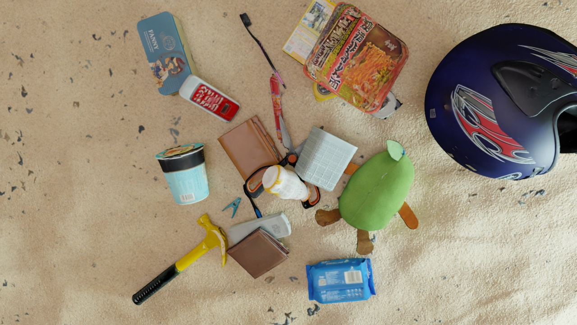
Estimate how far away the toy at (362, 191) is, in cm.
90.0
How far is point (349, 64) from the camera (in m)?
0.801
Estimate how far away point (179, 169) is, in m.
0.891
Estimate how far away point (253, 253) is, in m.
0.952
